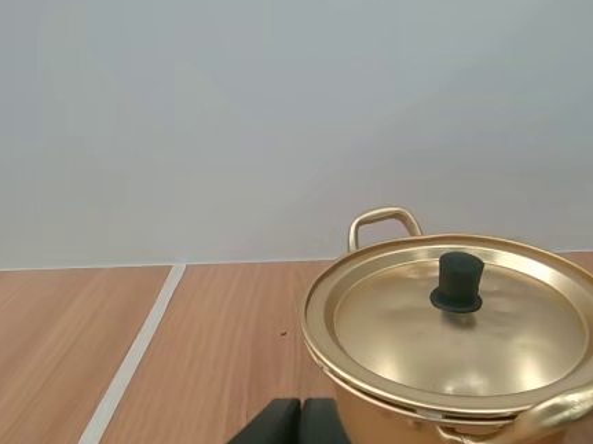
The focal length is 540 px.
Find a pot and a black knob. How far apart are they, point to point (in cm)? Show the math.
Pot: at (465, 348), depth ≈ 25.7 cm
Black knob: at (456, 296), depth ≈ 27.7 cm
Offset across the image ≈ 2.5 cm
Depth offset = 27.7 − 25.7 = 2.0 cm
Distance = √(offset across the image² + depth offset²) = √(2.5² + 2.0²) = 3.2 cm
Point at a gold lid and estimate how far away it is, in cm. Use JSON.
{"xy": [548, 331], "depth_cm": 26.9}
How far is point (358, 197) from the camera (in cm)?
47.1
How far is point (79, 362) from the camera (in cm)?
37.6
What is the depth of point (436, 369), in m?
0.25
